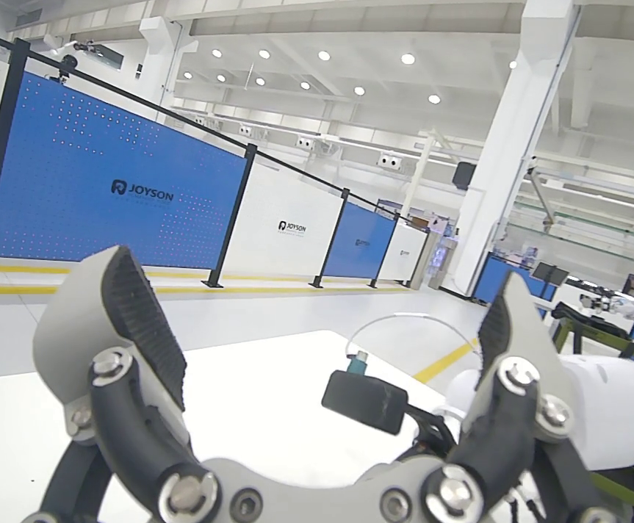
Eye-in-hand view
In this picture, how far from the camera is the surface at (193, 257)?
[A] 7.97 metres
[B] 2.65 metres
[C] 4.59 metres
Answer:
B
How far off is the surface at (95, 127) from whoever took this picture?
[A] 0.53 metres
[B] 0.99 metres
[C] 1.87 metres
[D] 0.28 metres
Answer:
C
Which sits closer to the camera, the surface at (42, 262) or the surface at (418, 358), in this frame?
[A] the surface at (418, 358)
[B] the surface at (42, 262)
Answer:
B
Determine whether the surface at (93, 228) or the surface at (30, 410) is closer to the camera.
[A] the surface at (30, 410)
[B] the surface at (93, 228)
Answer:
A
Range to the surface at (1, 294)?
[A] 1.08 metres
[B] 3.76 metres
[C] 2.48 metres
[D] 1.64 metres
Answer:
D
